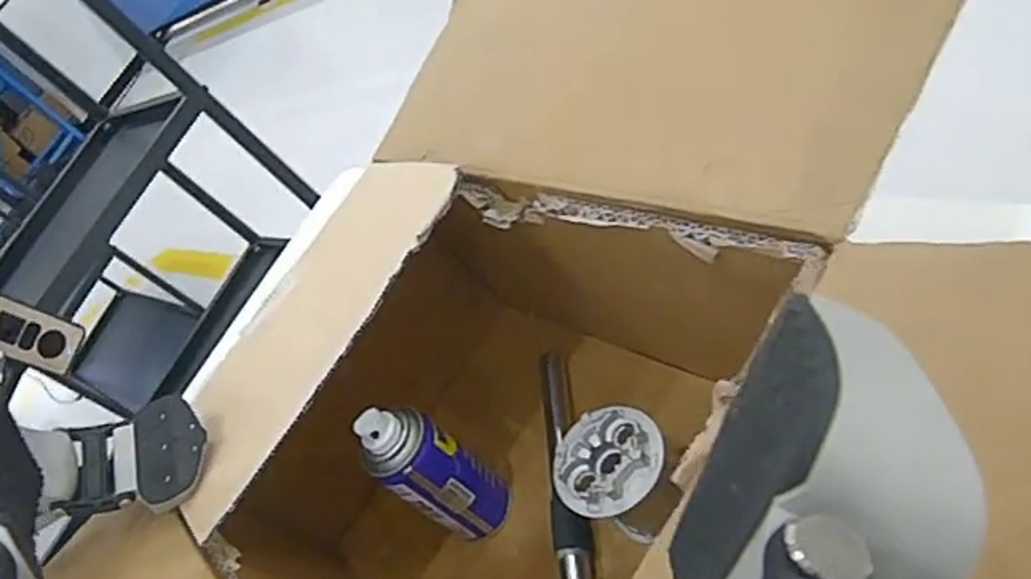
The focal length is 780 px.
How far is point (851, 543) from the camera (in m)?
0.072
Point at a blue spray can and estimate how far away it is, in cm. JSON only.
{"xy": [438, 472], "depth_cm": 42.1}
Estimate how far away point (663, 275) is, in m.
0.349
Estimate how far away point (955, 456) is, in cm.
7.8
